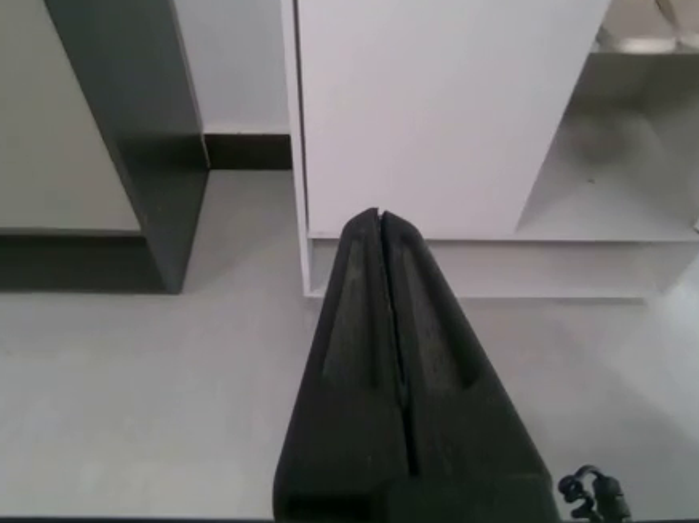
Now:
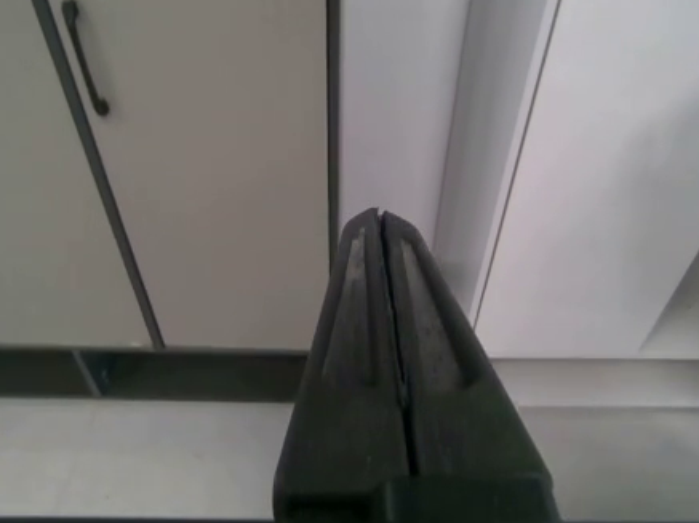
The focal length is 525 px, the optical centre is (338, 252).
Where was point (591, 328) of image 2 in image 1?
[451, 201]
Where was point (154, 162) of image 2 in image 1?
out of view
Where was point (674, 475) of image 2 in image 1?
[551, 372]
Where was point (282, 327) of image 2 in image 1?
[70, 201]
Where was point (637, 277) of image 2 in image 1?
[497, 131]
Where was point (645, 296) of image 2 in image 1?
[512, 158]
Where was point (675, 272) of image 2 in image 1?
[547, 125]
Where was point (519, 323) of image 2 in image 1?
[360, 195]
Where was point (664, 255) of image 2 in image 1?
[528, 99]
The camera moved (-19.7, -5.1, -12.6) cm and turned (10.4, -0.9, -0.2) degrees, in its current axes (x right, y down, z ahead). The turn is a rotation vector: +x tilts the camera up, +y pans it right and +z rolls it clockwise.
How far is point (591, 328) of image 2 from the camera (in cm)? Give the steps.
Match in image 1: (451, 201)
Lens distortion: small
With the camera's turn undone = (451, 201) rotated by (-10.4, 0.9, 0.2) degrees = (460, 297)
Parallax in x = 460 − 591 = -131 px
Pixels from centre = 460 − 338 = 122 px
Depth = (focal length × move right − pixels from centre × move ahead) ÷ parallax = (525 × (-19.7) − 122 × (-12.6)) ÷ (-131) = (-10342.5 − (-1537.2)) ÷ (-131) = -8805.3 ÷ (-131) = 67.2 cm
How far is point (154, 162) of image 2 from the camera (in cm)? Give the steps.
Match in image 1: out of view, so can't triangulate
Depth by eye ≈ 51.2 cm
